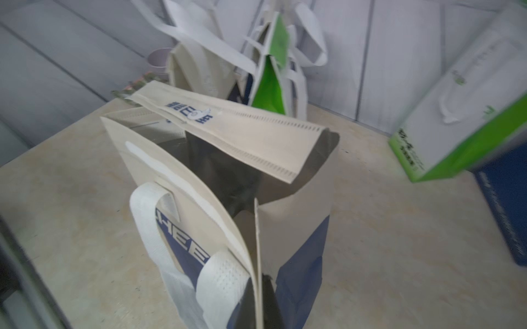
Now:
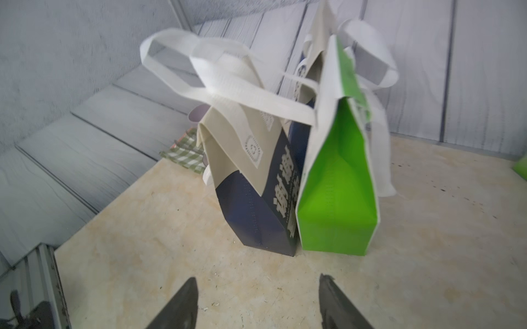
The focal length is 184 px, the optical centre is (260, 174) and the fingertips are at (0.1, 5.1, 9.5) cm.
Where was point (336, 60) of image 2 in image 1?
[272, 29]
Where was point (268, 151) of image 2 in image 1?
[222, 93]
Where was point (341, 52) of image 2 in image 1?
[279, 24]
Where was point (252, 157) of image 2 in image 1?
[209, 93]
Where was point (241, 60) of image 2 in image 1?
[206, 12]
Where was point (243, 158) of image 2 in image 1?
[202, 90]
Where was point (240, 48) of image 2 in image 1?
[206, 3]
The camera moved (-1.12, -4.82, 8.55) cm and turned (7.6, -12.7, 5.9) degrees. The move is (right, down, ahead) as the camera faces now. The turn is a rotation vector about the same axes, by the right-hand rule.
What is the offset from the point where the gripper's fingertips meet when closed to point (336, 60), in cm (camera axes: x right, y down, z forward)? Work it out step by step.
Same point in image 1: (272, 29)
Lens distortion: small, but non-square pixels can throw off triangulation
Depth ≈ 16.0 cm
Right of the camera ≈ 6.6 cm
Down from the camera ≈ -9.3 cm
From the fingertips = (right, down, depth) − fingertips = (6.6, -9.3, 16.0) − (0.1, 5.1, 9.5) = (6.5, -14.4, 6.5) cm
Is that point where the fingertips would close? no
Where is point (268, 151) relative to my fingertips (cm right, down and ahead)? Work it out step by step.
Same point in image 1: (222, 93)
Lens distortion: small, but non-square pixels can throw off triangulation
Depth ≈ 22.0 cm
Right of the camera ≈ 0.9 cm
Down from the camera ≈ -2.6 cm
From the fingertips = (right, down, depth) − fingertips = (0.9, -2.6, 22.0) − (0.1, 5.1, 9.5) = (0.8, -7.7, 12.5) cm
Is that point where the fingertips would close? no
